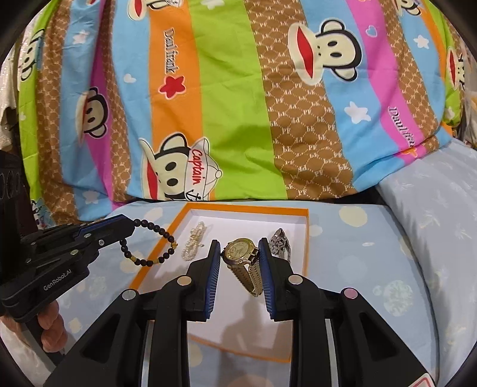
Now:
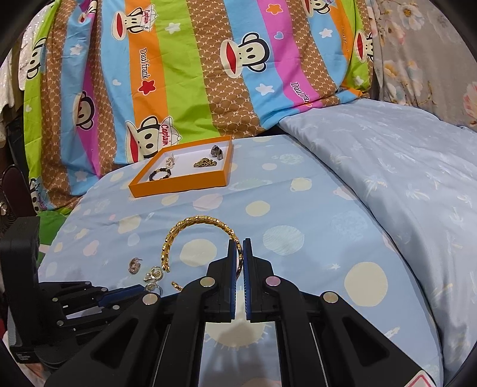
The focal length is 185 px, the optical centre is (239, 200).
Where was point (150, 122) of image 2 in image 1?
[174, 142]
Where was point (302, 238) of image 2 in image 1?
out of view
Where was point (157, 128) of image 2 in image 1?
[185, 153]
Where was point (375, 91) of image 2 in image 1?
[462, 129]
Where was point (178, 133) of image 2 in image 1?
[218, 166]
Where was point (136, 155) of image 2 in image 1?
[155, 190]
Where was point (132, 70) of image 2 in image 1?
[152, 59]
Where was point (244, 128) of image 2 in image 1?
[324, 181]
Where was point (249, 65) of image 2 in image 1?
[334, 69]
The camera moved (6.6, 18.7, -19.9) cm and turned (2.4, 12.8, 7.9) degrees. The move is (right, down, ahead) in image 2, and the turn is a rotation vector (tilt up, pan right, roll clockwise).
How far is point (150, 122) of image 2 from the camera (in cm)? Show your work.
Match in image 1: (174, 142)
Lens distortion: too large to triangulate
Depth ~ 55.9 cm
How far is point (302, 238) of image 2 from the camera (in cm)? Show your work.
Match in image 1: out of view, so can't triangulate
Depth ~ 20.9 cm
